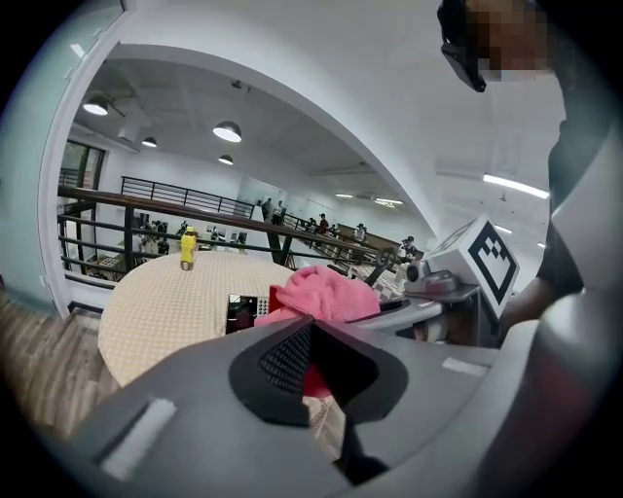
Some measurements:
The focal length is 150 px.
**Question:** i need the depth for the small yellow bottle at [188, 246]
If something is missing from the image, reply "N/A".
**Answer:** around 0.61 m

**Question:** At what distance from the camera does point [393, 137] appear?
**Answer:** around 1.98 m

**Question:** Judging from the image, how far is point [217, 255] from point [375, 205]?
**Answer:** around 7.63 m

